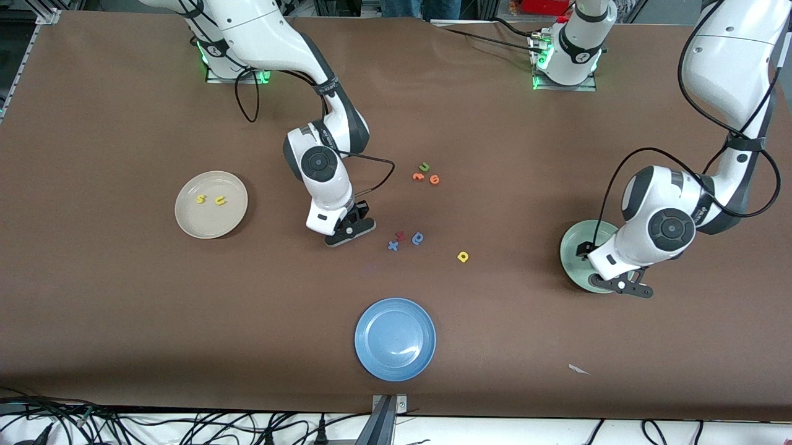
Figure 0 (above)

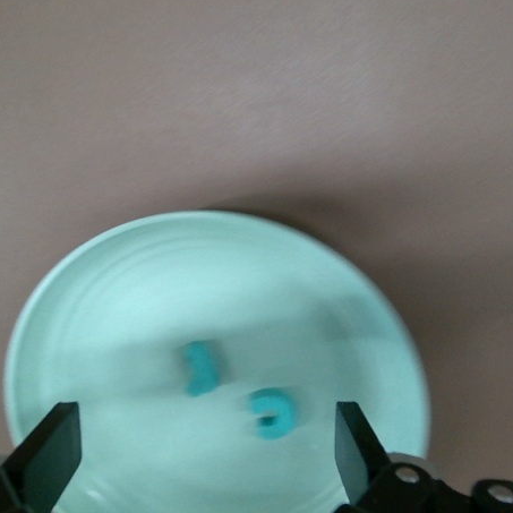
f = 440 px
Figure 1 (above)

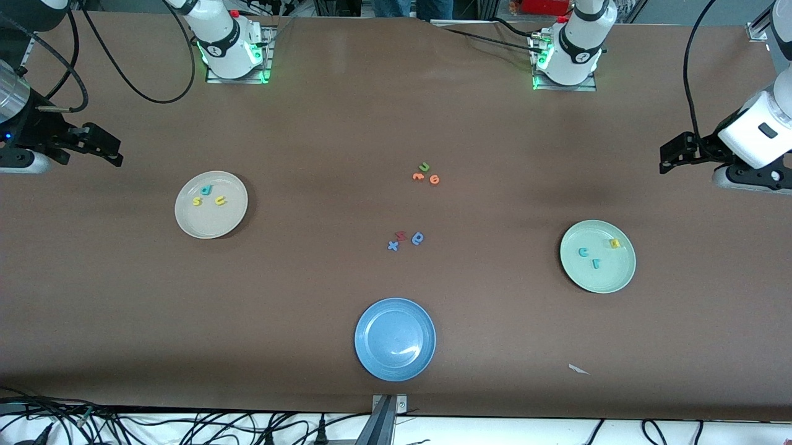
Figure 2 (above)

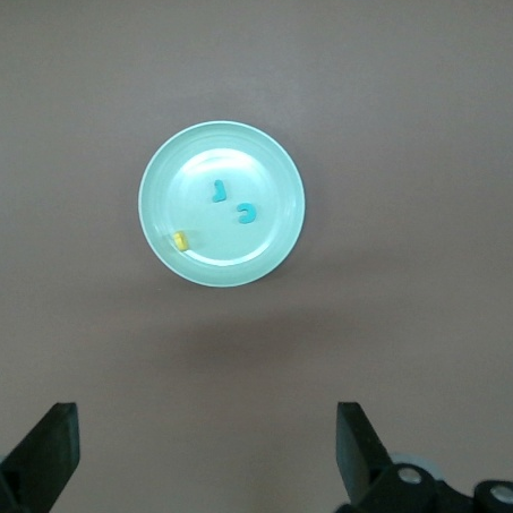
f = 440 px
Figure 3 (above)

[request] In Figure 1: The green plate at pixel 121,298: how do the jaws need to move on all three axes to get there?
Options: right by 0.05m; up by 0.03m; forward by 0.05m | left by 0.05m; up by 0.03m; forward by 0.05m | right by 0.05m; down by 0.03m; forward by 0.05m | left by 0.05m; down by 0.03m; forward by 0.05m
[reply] left by 0.05m; up by 0.03m; forward by 0.05m
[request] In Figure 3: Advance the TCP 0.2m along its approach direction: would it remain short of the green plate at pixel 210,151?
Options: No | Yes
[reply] Yes
